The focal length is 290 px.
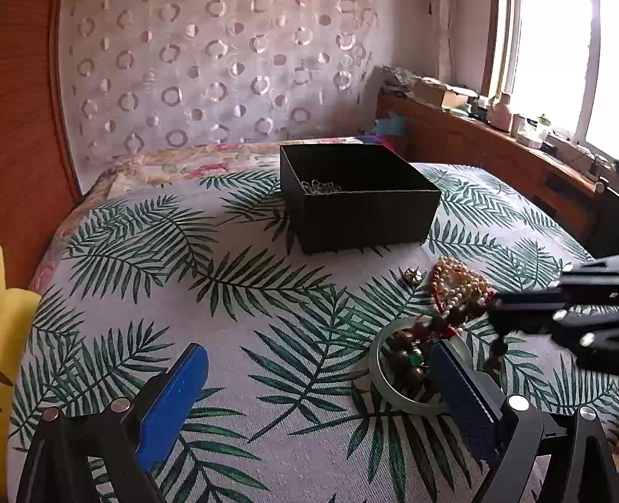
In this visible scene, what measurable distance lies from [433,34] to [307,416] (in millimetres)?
2494

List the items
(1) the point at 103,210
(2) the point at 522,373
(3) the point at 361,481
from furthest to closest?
(1) the point at 103,210
(2) the point at 522,373
(3) the point at 361,481

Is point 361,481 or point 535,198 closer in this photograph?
point 361,481

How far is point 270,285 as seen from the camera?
0.214 metres

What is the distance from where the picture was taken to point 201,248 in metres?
0.245

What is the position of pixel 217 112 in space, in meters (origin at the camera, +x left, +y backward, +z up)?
(0.659, -1.794, 1.000)

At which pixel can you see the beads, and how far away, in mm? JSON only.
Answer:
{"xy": [406, 353], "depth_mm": 155}

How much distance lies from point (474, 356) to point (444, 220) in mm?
182

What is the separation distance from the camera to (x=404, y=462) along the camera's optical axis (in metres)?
0.113

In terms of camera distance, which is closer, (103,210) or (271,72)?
(103,210)

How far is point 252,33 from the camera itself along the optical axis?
1511 millimetres

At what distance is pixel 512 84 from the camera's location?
54.53 inches

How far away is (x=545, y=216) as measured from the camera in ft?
1.120

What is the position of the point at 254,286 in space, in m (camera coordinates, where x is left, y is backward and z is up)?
(0.042, -0.212, -0.026)

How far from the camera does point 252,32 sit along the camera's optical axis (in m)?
1.502

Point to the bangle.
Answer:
[383,383]

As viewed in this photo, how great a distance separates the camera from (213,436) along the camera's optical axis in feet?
0.399

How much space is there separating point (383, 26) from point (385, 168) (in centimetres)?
222.2

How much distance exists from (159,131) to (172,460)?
2.132 meters
